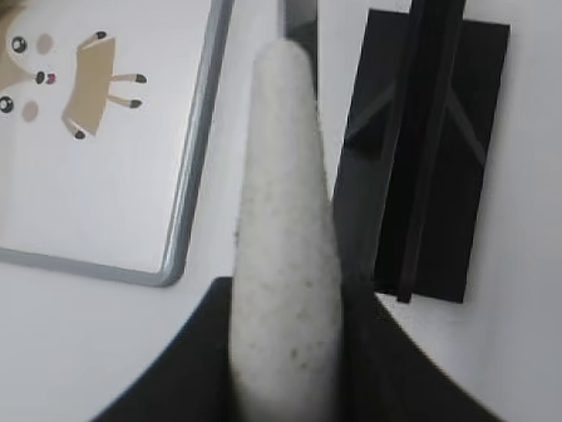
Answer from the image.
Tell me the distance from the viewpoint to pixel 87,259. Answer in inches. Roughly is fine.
15in
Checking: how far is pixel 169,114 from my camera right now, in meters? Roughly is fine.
0.37m
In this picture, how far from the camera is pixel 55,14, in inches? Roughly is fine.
15in
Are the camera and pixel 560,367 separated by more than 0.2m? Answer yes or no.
yes
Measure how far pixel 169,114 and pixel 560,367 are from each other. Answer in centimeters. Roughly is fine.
26cm
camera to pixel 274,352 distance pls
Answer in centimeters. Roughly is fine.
9cm
